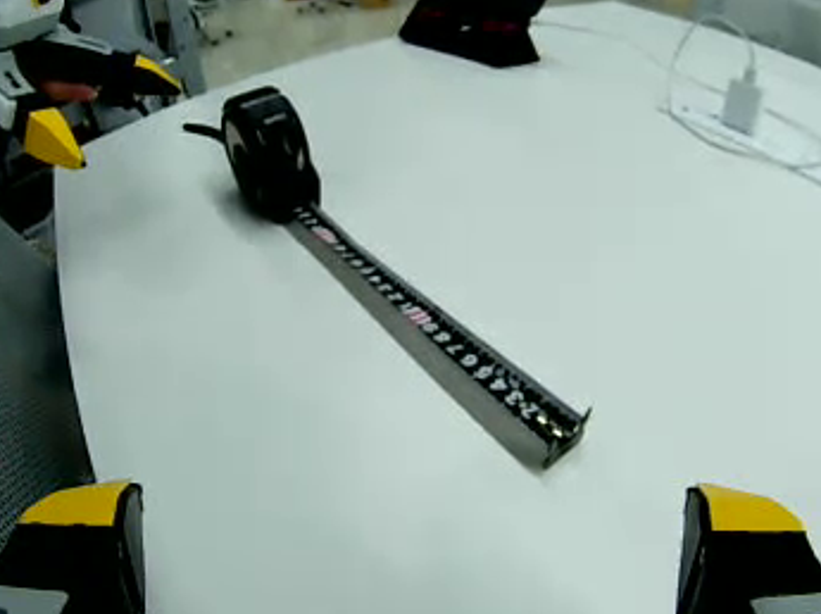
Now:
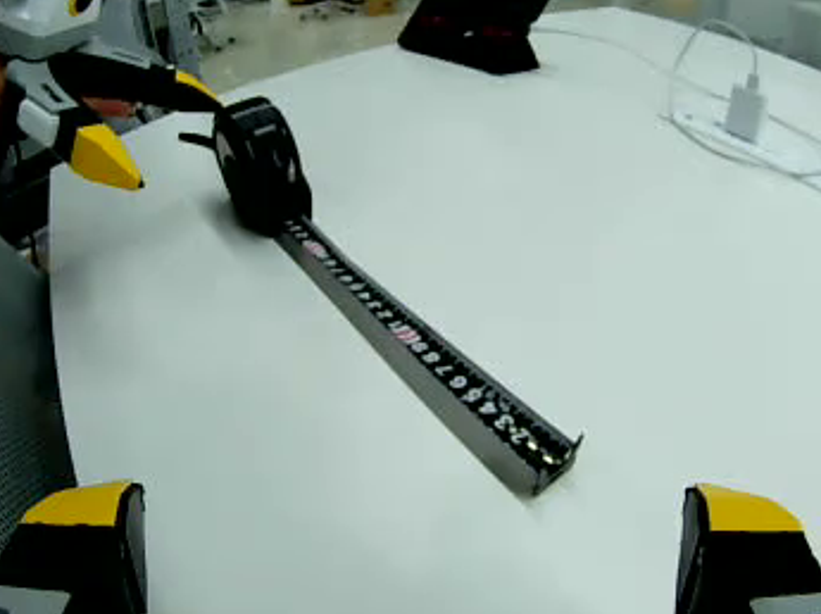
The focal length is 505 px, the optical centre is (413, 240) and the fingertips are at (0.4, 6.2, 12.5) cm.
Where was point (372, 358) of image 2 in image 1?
[384, 339]
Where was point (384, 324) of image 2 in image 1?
[395, 306]
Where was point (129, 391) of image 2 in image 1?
[136, 378]
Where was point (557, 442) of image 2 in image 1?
[566, 416]
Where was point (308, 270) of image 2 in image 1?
[318, 255]
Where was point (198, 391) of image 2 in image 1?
[211, 373]
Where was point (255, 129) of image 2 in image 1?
[265, 118]
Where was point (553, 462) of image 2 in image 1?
[563, 435]
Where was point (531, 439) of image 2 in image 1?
[541, 413]
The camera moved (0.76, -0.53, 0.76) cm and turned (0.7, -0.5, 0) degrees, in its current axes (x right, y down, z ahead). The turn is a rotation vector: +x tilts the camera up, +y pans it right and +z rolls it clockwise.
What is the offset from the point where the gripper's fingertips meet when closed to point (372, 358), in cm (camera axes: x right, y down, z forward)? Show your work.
Match in image 1: (384, 339)
Lens distortion: too large to triangulate
Depth by eye ≈ 24.7 cm
Right of the camera ≈ -2.1 cm
Down from the camera ≈ 5.9 cm
Offset = (right, down, depth) - fingertips = (-2.1, 5.9, 24.7) - (0.4, 6.2, 12.5) = (-2.5, -0.3, 12.2) cm
Would the fingertips close on that exact spot? no
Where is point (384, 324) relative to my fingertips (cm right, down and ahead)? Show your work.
Match in image 1: (395, 306)
Lens distortion: small
With the camera's turn undone = (395, 306) rotated by (-0.7, 0.5, 0) degrees = (399, 312)
Parallax in x = 399 - 384 = 15 px
Pixels from centre = 399 - 413 = -14 px
Depth = (focal length · move right - pixels from centre · move ahead) / parallax = (505 · 0.76 - (-14) · 0.76) / 15 = (383.8 - (-10.64)) / 15 = 394.44 / 15 = 26.3 cm
Right of the camera = (x - centre x) · depth / focal length = (384 - 413) · 26.3 / 505 = -1.5 cm
Down from the camera = (y - centre y) · depth / focal length = (324 - 240) · 26.3 / 505 = 4.4 cm
Offset = (right, down, depth) - fingertips = (-1.5, 4.4, 26.3) - (0.4, 6.2, 12.5) = (-1.9, -1.8, 13.8) cm
Would the fingertips close on that exact spot? no
